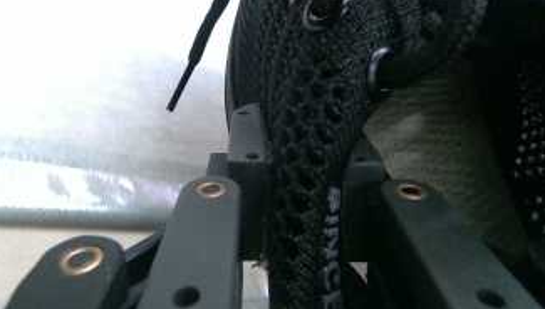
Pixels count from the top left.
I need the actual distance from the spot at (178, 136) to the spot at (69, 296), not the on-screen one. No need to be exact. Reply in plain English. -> The real-world distance between the spot at (178, 136) and the spot at (69, 296) is approximately 381 millimeters.
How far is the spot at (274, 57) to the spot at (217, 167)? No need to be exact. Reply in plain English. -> Going straight from the spot at (274, 57) to the spot at (217, 167) covers 32 millimeters.
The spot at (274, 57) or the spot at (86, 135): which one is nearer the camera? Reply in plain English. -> When the spot at (274, 57) and the spot at (86, 135) are compared by distance to the camera, the closer is the spot at (274, 57).
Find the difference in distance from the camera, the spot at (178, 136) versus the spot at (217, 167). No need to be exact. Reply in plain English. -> Seen from the camera, the spot at (178, 136) lies further off than the spot at (217, 167) by about 326 millimeters.
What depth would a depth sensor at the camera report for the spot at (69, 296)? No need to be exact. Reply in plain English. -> The distance between the camera and the spot at (69, 296) comes out to 51 millimeters.
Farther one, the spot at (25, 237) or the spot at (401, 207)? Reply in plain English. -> Seen from the camera, of the spot at (25, 237) and the spot at (401, 207) the further one is the spot at (25, 237).
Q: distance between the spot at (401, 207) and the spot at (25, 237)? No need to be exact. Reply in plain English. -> Measured point to point, the spot at (401, 207) and the spot at (25, 237) are 298 millimeters apart.
